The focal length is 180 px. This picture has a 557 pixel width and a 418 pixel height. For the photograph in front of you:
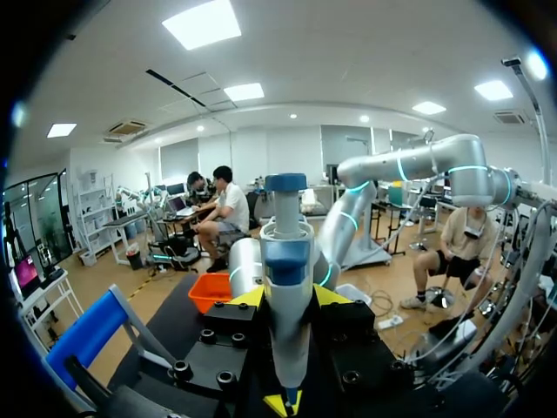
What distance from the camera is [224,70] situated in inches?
67.48

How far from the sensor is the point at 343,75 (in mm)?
2043

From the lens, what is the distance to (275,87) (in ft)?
8.279

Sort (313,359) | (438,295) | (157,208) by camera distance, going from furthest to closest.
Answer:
(157,208), (438,295), (313,359)

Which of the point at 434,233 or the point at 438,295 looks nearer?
the point at 438,295

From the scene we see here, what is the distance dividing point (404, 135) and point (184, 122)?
643.3 cm

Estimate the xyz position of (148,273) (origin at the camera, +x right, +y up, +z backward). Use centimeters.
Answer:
(-203.6, -81.4, -205.0)

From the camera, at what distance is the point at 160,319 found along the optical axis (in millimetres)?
474

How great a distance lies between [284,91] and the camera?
269.4 centimetres

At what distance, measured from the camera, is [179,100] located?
88.84 inches

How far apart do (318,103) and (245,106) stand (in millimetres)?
1506

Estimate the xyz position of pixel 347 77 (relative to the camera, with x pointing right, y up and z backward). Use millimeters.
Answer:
(904, 2130, -2082)

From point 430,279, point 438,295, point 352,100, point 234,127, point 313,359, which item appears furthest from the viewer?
point 234,127

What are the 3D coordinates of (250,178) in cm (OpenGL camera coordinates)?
(-106.5, 111.5, -511.0)

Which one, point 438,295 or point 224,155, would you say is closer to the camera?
point 438,295

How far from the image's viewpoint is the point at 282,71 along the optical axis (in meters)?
1.988

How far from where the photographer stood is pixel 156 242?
232.8 cm

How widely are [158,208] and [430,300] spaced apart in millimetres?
3848

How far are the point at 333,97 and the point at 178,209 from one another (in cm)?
340.9

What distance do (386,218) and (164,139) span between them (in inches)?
251.58

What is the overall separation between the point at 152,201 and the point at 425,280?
379.8 cm

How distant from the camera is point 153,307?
142.0 centimetres

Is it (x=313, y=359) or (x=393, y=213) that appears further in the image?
(x=393, y=213)
